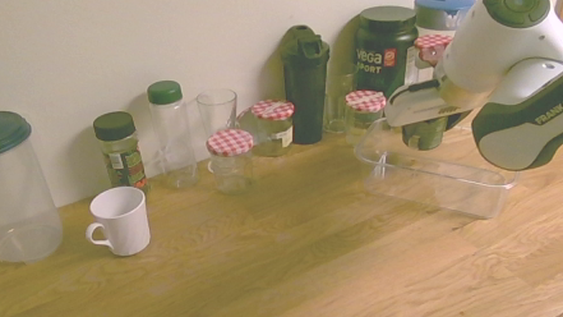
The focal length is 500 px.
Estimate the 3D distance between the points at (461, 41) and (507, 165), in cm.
16.4
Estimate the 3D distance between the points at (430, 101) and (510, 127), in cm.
19.3
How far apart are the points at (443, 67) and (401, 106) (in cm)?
8.0
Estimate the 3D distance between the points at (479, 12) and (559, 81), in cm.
15.3
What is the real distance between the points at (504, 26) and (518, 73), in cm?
6.2
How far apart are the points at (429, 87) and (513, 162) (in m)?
0.188
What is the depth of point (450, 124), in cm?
86.5
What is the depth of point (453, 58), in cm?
65.0
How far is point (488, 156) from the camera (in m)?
0.588
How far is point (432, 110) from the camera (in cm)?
75.8
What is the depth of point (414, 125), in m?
0.820
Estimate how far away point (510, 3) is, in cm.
55.9
